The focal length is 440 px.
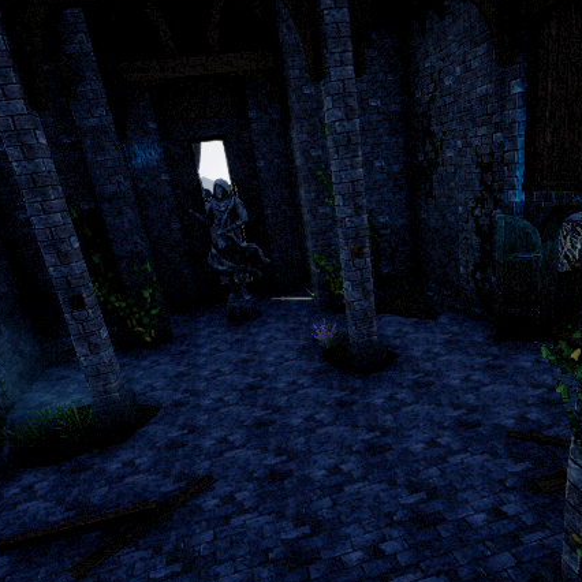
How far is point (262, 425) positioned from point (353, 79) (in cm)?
597

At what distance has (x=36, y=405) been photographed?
9.67 m

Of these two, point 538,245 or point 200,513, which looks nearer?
point 200,513

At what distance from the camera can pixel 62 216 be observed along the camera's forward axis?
722 centimetres

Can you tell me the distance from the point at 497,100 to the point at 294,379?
691 centimetres

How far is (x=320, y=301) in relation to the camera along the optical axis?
42.9 ft

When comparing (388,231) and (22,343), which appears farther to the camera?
(388,231)

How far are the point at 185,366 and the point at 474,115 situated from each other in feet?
28.4

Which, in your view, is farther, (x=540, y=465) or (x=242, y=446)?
(x=242, y=446)

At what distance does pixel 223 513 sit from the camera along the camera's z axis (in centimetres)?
540

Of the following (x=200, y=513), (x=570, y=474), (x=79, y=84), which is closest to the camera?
(x=570, y=474)

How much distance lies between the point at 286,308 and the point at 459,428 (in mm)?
8336

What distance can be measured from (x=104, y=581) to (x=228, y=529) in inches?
56.3

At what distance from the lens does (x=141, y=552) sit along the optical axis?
4977 millimetres

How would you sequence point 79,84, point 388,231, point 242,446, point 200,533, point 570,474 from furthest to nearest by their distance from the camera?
1. point 388,231
2. point 79,84
3. point 242,446
4. point 200,533
5. point 570,474

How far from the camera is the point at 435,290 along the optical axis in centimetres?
1251

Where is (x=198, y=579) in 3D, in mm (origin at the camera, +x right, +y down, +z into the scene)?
(-992, 3124, 4461)

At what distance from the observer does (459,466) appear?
553 centimetres

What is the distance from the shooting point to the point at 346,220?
8078 millimetres

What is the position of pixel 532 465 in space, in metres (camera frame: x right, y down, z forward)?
(3.14, 2.27, 5.33)

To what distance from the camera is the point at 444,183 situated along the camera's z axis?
448 inches

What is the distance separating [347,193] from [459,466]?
4886mm

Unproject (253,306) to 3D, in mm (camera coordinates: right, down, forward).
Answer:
(-1130, 540, 13610)
